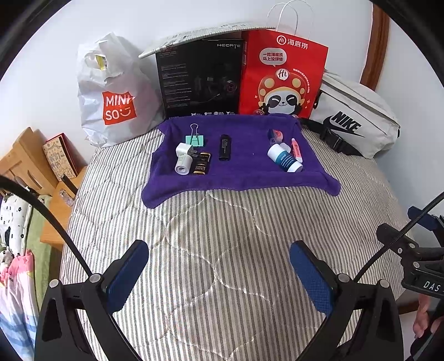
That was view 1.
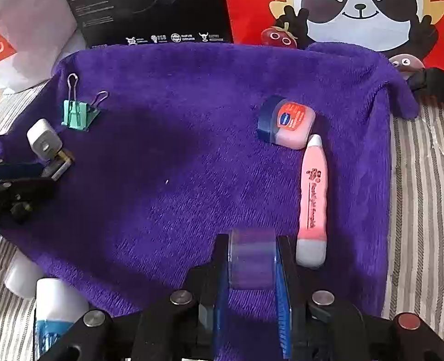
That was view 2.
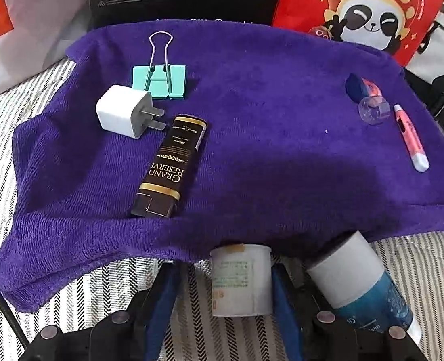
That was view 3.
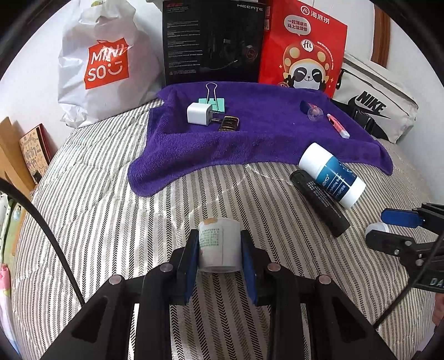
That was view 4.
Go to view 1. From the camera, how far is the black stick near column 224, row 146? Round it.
The camera is separated from the black stick near column 224, row 146 by 37 centimetres.
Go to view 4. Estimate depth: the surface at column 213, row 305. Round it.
The camera sees the surface at column 213, row 305 at a depth of 9 centimetres.
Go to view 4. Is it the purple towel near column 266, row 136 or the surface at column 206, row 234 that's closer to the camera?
The purple towel near column 266, row 136 and the surface at column 206, row 234 differ in depth, and the closer of them is the surface at column 206, row 234.
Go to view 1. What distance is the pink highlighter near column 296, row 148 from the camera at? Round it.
Judging by eye, the pink highlighter near column 296, row 148 is 37 centimetres from the camera.
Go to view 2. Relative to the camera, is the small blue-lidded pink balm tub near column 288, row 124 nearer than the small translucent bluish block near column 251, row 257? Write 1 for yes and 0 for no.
0
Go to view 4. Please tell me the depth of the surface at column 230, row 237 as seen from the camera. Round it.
The range from the camera to the surface at column 230, row 237 is 10 centimetres.
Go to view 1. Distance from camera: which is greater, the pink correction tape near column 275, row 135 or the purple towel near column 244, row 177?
Comparing how far the pink correction tape near column 275, row 135 and the purple towel near column 244, row 177 are from the camera, the farther is the pink correction tape.
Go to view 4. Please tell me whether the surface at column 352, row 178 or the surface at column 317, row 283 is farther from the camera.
For the surface at column 352, row 178 versus the surface at column 317, row 283, the deeper object is the surface at column 352, row 178.
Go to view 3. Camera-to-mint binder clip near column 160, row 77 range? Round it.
The mint binder clip near column 160, row 77 appears at a camera distance of 17 centimetres.
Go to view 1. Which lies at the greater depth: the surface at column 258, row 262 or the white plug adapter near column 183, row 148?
From the camera's viewpoint, the farther of the surface at column 258, row 262 and the white plug adapter near column 183, row 148 is the white plug adapter near column 183, row 148.
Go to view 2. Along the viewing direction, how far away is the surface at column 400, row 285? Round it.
Along the camera's viewing axis, the surface at column 400, row 285 is 13 centimetres out.
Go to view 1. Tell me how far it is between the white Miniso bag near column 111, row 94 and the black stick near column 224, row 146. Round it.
The white Miniso bag near column 111, row 94 and the black stick near column 224, row 146 are 30 centimetres apart.
